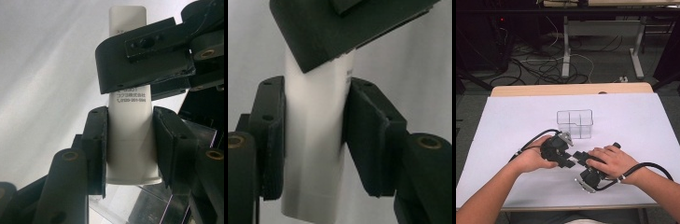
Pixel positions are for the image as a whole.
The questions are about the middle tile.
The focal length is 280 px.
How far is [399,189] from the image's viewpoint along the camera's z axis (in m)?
0.082

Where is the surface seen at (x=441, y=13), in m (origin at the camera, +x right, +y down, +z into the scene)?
(0.068, -0.067, 0.196)

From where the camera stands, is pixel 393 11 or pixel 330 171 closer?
pixel 393 11

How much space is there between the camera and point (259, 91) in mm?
95

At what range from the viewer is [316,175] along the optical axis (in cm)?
9.7

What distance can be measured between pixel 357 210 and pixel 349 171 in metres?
0.021

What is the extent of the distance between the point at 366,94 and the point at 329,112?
0.013 metres

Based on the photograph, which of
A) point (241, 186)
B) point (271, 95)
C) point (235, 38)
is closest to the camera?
point (241, 186)

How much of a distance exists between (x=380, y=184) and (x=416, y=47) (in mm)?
125

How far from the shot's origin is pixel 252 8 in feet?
0.518

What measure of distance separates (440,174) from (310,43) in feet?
0.144

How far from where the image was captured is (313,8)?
0.224 feet

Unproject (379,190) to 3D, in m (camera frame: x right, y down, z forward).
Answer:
(0.011, 0.023, 0.085)

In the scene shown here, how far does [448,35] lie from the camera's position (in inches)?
7.65

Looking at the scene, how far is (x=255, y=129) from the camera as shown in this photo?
7.6cm

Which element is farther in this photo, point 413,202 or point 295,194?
point 295,194

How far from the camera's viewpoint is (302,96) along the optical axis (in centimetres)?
9.0

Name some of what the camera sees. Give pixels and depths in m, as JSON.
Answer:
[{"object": "white stick-shaped tube", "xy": [316, 155], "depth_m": 0.095}]
